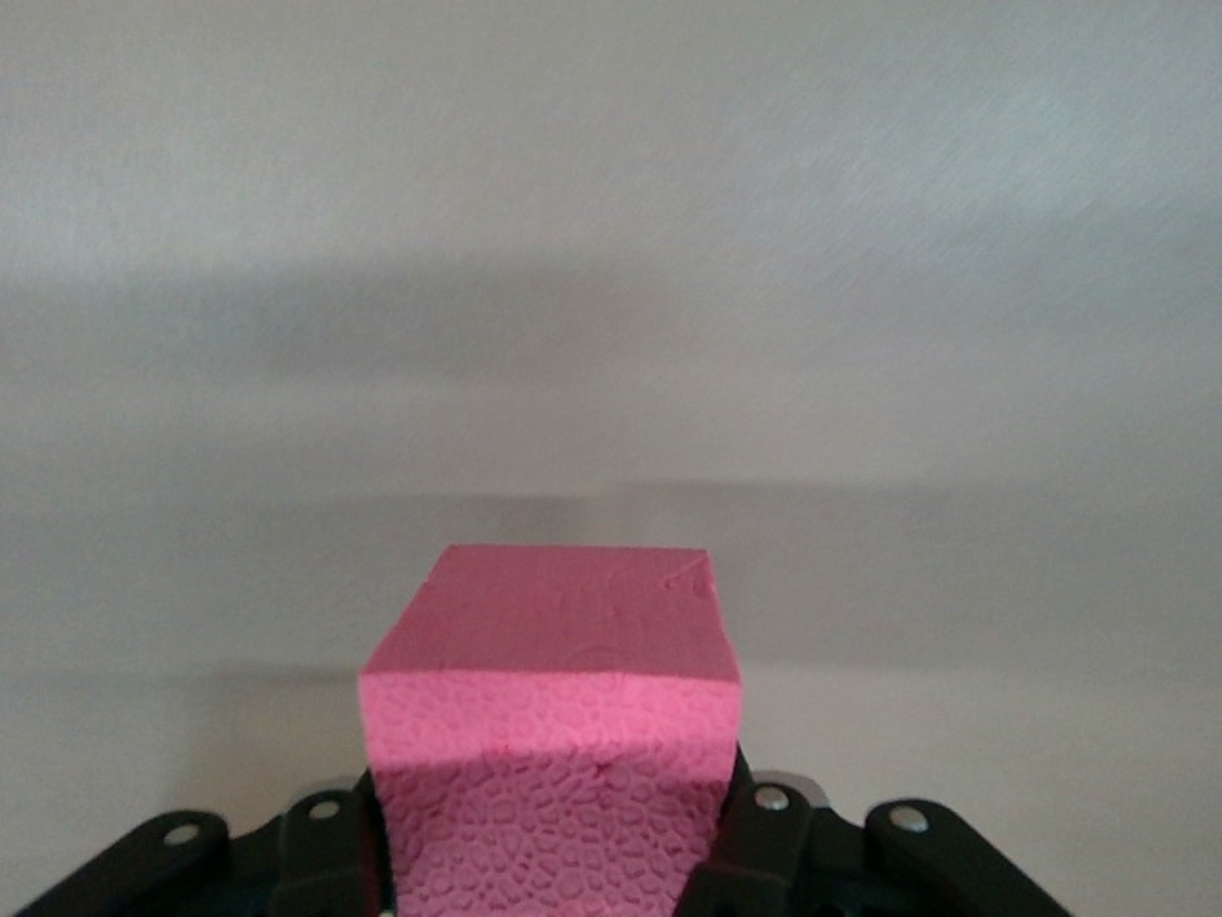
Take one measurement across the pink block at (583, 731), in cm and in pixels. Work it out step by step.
Actual size ≈ 5.6 cm
Edge pixels: (365, 731), (736, 731)
Apparent size = 736 - 365 = 371 px
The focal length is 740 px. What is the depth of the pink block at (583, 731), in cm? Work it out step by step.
Depth = focal length · actual size / apparent size = 740 · 5.6 / 371 = 11.2 cm
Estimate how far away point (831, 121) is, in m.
0.196
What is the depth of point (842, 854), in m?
0.107
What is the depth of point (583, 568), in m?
0.150
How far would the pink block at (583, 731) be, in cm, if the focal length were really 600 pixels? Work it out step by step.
Depth = focal length · actual size / apparent size = 600 · 5.6 / 371 = 9.1 cm
